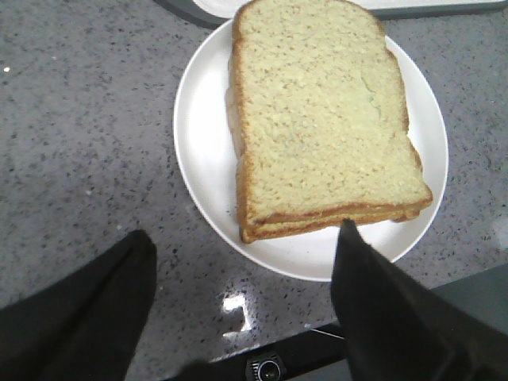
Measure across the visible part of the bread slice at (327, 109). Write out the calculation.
Actual size ~ 11.0 cm
Edges: (229, 124), (404, 99)
Size in pixels = sqrt((404 - 229)**2 + (124 - 99)**2) = 177 px
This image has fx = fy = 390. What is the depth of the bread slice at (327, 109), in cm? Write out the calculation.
Distance from the camera = focal length * actual size / size in pixels = 390 * 11.0 / 177 = 24.2 cm
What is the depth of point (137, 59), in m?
0.249
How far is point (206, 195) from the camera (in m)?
0.231
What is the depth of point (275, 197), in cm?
20.5
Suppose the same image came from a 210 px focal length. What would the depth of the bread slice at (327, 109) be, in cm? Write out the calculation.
Distance from the camera = focal length * actual size / size in pixels = 210 * 11.0 / 177 = 13.1 cm
